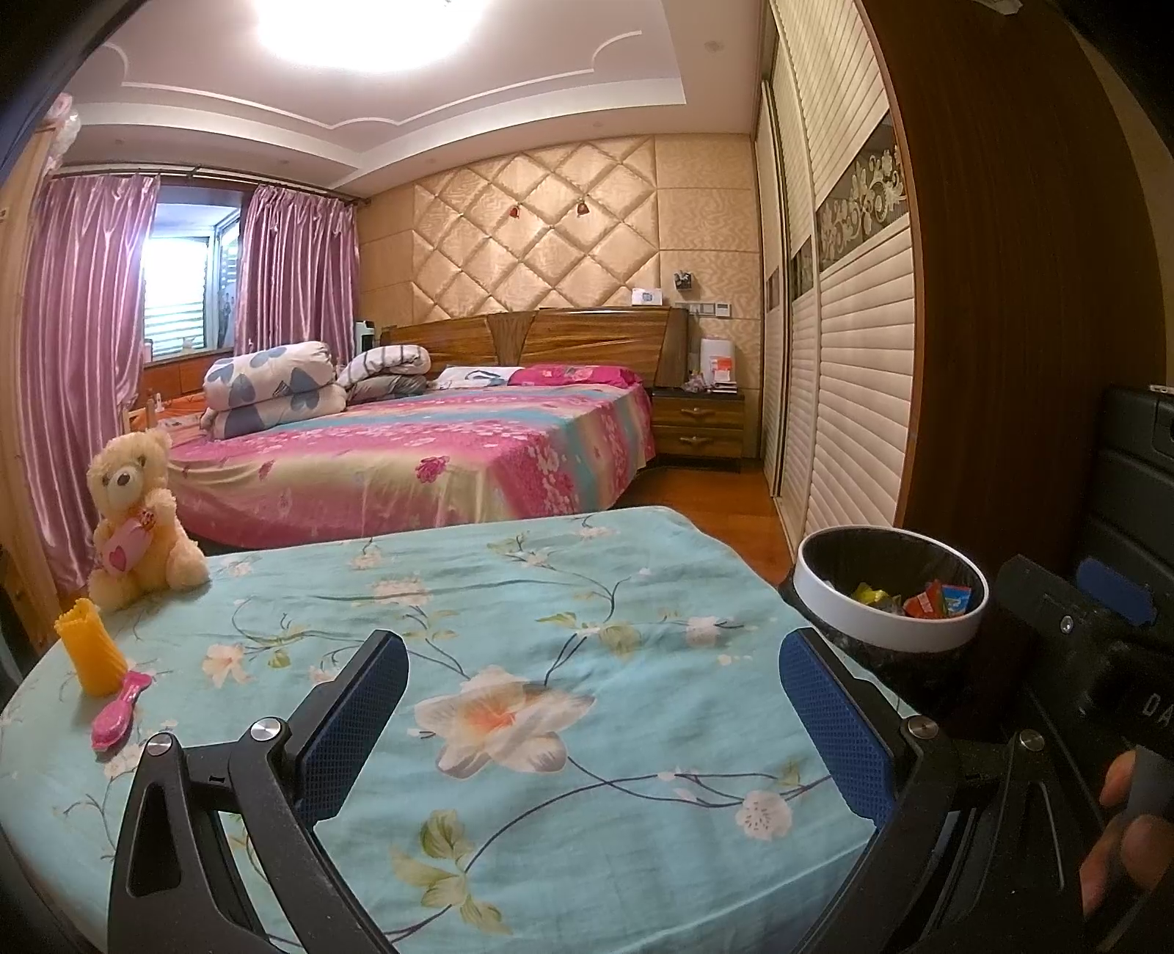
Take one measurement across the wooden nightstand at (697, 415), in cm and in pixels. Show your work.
Real size ≈ 32.6 cm
Endpoints: (694, 457), (699, 393)
Size in pixels = sqrt((699 - 694)^2 + (457 - 393)^2) = 64 px
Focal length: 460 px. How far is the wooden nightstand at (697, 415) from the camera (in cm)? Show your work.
Distance from the camera = focal length * real size / size in pixels = 460 * 32.6 / 64 = 234.3 cm
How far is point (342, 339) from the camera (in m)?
2.722
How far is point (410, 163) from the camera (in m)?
2.206
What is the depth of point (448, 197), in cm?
265.0
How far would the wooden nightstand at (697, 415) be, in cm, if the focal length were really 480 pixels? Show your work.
Distance from the camera = focal length * real size / size in pixels = 480 * 32.6 / 64 = 244.5 cm
